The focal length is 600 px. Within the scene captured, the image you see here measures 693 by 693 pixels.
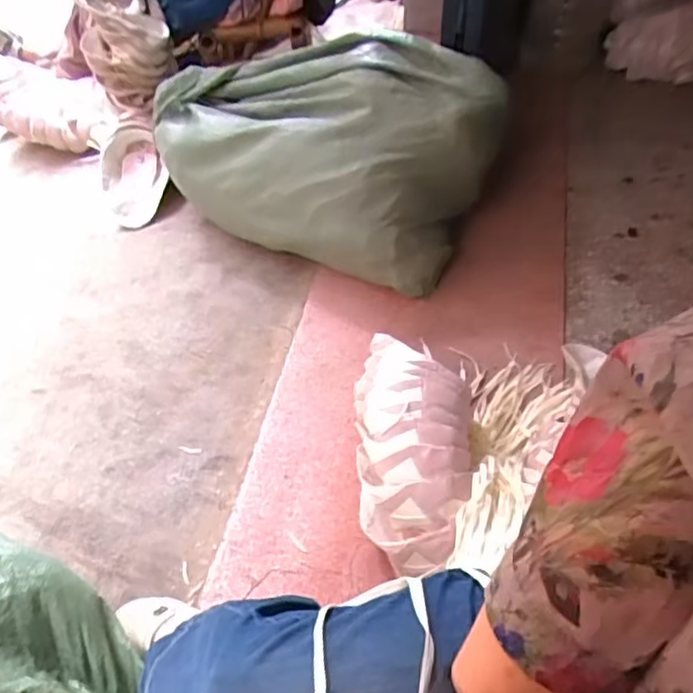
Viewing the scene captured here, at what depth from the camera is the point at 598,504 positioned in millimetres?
273

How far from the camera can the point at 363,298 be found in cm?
122.4

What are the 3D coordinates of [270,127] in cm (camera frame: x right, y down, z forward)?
(-14.9, -42.6, 117.7)

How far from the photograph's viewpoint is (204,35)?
1628mm

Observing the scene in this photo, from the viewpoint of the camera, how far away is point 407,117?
3.569ft

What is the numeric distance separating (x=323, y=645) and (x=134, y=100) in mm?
1456

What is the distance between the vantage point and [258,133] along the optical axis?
1.19 meters

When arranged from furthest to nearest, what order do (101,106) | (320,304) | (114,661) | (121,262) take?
(101,106) → (121,262) → (320,304) → (114,661)

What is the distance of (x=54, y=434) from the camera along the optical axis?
110.6 cm

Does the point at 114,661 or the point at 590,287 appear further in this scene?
the point at 590,287

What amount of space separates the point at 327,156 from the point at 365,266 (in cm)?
21.8

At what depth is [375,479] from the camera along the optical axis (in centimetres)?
85.2

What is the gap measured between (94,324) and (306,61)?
695mm

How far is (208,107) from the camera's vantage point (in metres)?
1.26

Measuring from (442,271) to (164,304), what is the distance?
595 mm

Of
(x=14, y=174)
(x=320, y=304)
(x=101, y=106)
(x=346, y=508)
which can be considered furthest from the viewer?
(x=14, y=174)

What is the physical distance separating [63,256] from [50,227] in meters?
0.13

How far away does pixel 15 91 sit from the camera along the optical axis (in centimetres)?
160.7

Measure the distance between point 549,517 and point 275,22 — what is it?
61.90 inches

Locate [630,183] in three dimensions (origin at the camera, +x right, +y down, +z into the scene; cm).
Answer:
(69.1, -39.7, 146.9)

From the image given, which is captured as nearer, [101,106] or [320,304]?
[320,304]

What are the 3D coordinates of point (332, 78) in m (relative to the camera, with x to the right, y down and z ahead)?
(-0.028, -0.509, 1.150)
